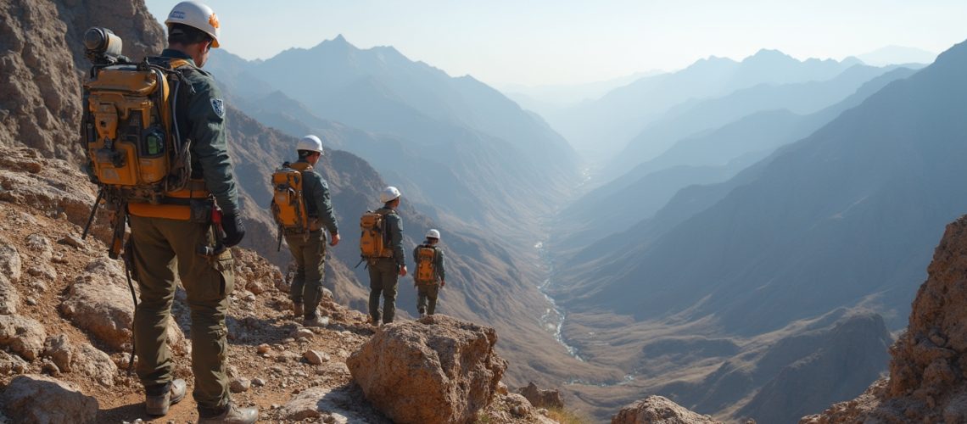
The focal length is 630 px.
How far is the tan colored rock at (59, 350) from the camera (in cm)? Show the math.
Opposite edges: (61, 333), (61, 372)
Physical size ≈ 31.8 cm
Size in pixels = 372 - 333 = 39 px
Depth = focal length × physical size / size in pixels = 630 × 31.8 / 39 = 513.7 cm
